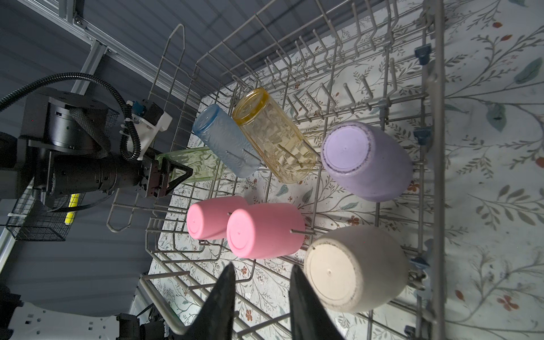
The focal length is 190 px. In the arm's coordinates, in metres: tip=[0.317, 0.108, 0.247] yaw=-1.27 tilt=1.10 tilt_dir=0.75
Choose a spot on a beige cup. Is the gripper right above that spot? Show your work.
Beige cup: pixel (356, 261)
Where the gripper would land: (264, 275)
Offset right in the picture ~ 0.017 m
Offset up in the picture ~ 0.008 m
Picture right, in the arm's axes = (cos(yaw), sin(yaw)) = (cos(-1.27), sin(-1.27)) = (0.296, -0.955)
Picture up, in the arm's axes = (-sin(yaw), cos(yaw)) = (0.955, 0.296)
Move = offset right * picture right + offset up * picture up = 0.017 * (0.296, -0.955) + 0.008 * (0.955, 0.296) = (0.013, -0.014) m
New position = tip + move = (0.317, 0.108) + (0.013, -0.014) = (0.330, 0.094) m
Length of the move = sqrt(0.013**2 + (-0.014)**2) = 0.019 m
Lined up (within 0.02 m)? 0.019 < 0.02, so yes
